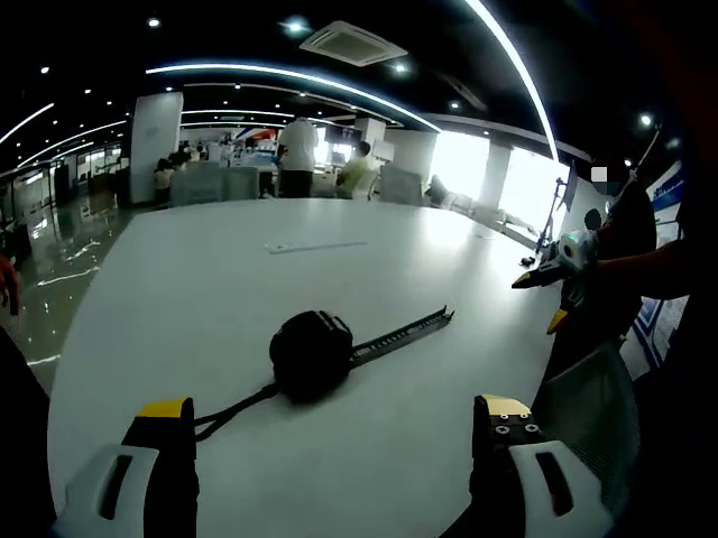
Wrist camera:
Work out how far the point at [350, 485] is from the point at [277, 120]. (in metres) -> 7.287m
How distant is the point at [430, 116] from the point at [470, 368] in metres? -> 6.573m
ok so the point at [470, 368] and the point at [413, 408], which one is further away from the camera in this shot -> the point at [470, 368]
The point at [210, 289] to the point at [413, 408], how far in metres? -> 0.374m
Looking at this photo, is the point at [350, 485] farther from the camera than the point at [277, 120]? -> no
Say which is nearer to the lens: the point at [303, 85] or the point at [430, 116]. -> the point at [303, 85]
